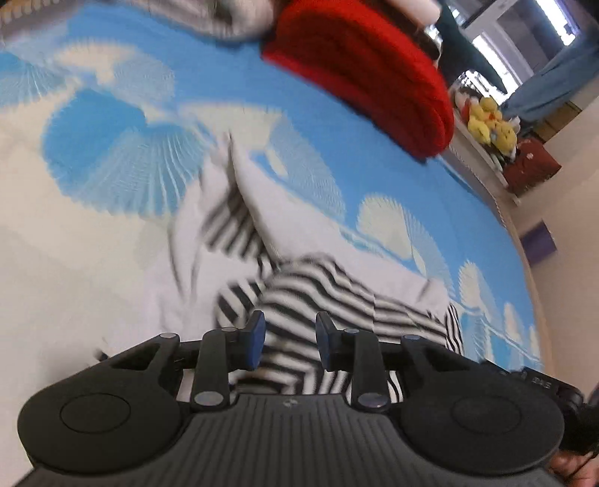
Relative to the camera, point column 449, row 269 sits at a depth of 50.9cm.
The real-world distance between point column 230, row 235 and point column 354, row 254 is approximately 15.9cm.
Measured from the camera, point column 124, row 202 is 21.6cm away.
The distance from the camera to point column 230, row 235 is 26.2cm.
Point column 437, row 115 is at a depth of 57.6cm.
